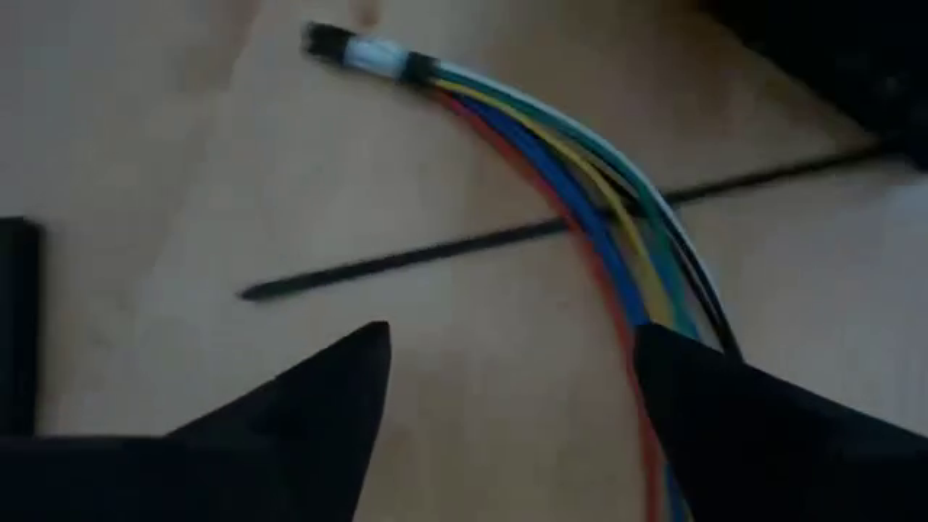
What vertical correction in the tool frame aligns the tool tip with the ziptie at (435, 254) in millimetres? Leave out the unit. Count up as positive. Answer: 5
L/R offset to the ziptie at (435, 254) from the tips in millimetres? Leave out the unit. Use signs: + is right. Answer: -21
Forward gap along the approach axis between gripper tips and the ziptie at (435, 254) in millimetres? Leave out the unit. Answer: 48
